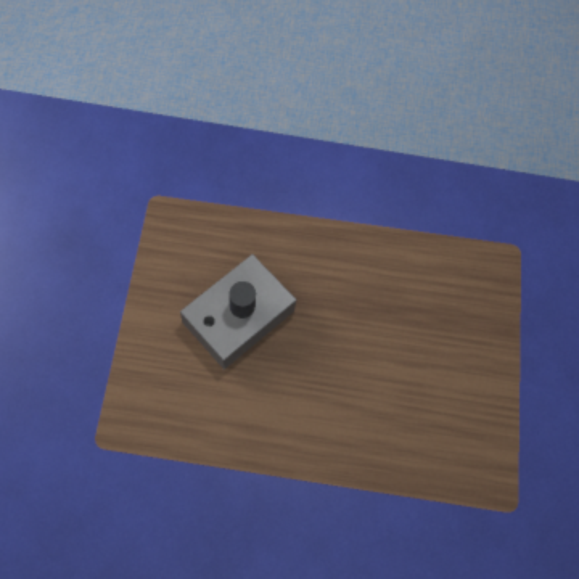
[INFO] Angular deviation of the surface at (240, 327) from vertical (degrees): 89
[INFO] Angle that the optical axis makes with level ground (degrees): 68
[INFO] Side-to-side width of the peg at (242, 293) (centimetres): 2
